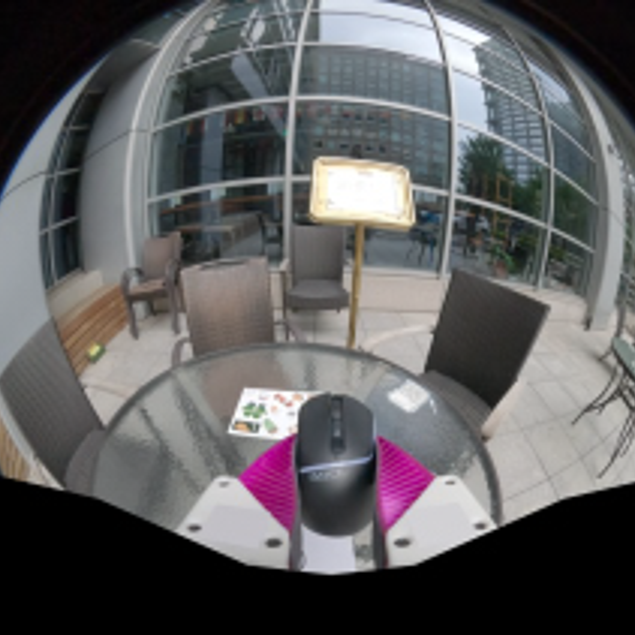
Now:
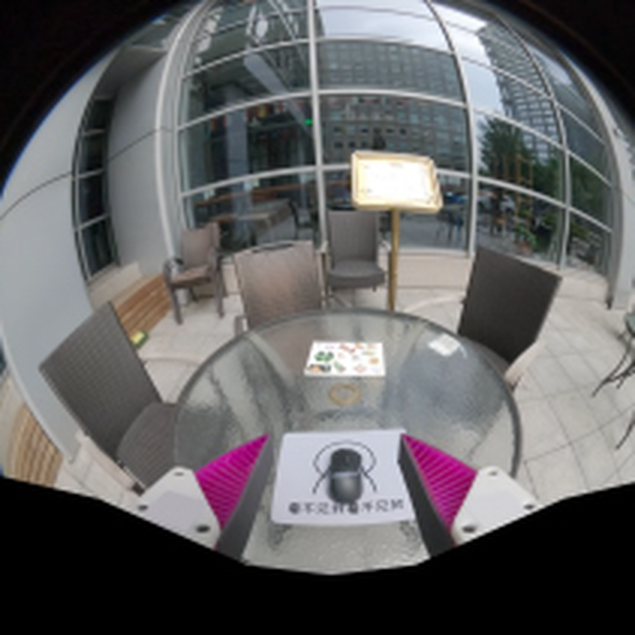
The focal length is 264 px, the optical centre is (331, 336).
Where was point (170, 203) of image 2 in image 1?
[135, 209]
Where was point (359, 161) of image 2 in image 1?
[322, 167]
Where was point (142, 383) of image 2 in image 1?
[83, 408]
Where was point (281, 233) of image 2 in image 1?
[246, 247]
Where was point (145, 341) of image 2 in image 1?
[101, 355]
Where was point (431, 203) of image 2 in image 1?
[403, 218]
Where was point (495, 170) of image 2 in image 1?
[473, 189]
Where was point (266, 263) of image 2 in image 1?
[215, 281]
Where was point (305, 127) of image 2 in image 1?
[283, 138]
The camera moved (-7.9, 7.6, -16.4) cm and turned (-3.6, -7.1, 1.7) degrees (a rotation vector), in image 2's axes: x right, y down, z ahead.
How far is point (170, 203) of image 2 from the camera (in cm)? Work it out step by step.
In image 1: (135, 209)
Lens distortion: too large to triangulate
Depth by eye ≈ 246.0 cm
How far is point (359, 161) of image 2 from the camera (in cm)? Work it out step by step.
In image 1: (322, 167)
Lens distortion: too large to triangulate
Depth by eye ≈ 108.6 cm
